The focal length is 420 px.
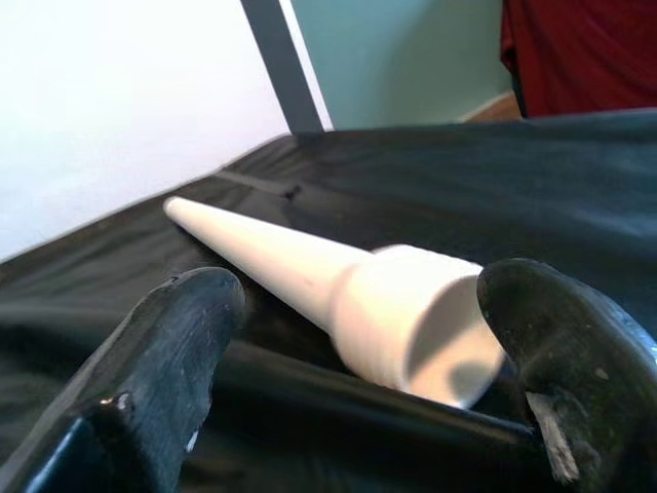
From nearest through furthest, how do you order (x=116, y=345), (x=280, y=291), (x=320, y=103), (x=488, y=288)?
(x=116, y=345), (x=488, y=288), (x=280, y=291), (x=320, y=103)

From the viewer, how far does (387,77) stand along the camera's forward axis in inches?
35.39

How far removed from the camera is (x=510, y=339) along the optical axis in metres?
0.09

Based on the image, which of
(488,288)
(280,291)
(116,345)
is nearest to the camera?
(116,345)

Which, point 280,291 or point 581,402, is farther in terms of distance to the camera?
point 280,291

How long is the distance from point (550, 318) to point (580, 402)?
0.01 m

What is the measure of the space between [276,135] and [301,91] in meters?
0.09

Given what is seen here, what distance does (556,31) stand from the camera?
2.776 feet

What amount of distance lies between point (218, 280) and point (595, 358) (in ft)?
0.23

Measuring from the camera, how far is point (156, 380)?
62 millimetres

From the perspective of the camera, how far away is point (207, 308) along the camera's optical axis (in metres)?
0.08

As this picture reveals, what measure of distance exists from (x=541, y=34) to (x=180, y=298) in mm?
1022

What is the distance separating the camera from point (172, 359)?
66mm

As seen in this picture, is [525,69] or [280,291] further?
[525,69]

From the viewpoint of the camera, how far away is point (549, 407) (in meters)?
0.07

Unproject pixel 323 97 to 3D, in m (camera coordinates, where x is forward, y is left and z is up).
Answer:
(0.827, 0.008, 0.285)

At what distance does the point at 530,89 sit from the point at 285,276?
94.1 cm

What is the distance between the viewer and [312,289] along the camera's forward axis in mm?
161

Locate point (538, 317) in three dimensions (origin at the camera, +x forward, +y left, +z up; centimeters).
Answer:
(7.8, -4.0, -1.5)

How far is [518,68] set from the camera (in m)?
0.92

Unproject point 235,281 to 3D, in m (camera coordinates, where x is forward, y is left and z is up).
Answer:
(0.098, 0.022, -0.010)

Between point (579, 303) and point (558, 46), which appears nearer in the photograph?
point (579, 303)
